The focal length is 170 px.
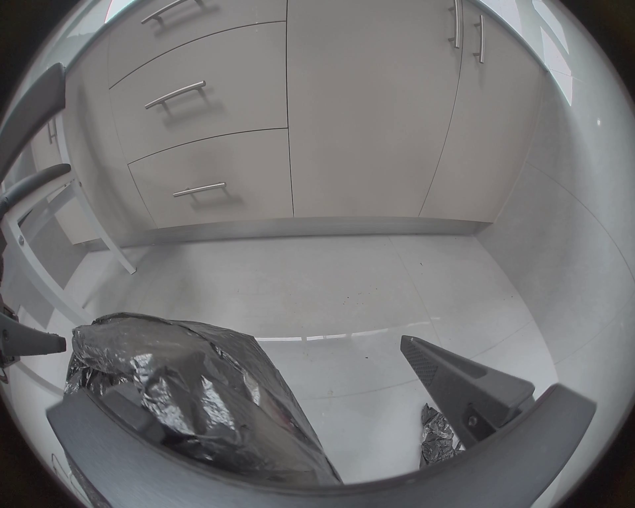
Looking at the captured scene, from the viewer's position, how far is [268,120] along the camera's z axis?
0.280 m

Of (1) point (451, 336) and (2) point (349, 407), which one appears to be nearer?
(2) point (349, 407)

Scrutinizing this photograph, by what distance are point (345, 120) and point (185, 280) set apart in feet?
1.913

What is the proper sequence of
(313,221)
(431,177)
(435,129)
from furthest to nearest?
(313,221) > (431,177) > (435,129)

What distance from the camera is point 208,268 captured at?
0.464 meters

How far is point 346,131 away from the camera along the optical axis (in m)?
0.307

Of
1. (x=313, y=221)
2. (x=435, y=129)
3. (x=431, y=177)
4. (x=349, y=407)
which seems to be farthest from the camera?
(x=313, y=221)

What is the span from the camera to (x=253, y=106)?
0.844 ft

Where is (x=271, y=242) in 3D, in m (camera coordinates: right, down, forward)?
(-0.150, -0.037, 0.547)

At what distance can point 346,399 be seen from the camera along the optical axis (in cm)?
25.1

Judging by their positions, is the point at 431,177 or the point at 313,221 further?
the point at 313,221

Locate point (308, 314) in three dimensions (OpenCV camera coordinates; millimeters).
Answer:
(-19, 138, 376)

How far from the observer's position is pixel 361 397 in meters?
0.253

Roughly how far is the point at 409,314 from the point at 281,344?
1.007 feet

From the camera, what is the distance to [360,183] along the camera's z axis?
1.296 feet

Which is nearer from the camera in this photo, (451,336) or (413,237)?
(451,336)

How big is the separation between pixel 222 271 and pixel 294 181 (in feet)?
1.060

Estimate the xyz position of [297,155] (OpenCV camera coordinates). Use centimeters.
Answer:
(-4.3, -21.4, 33.8)

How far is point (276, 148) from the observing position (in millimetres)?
324

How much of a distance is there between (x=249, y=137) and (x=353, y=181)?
256 millimetres

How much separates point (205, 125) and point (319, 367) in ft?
1.787

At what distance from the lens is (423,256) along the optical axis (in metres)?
0.518

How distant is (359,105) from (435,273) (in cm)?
49.6
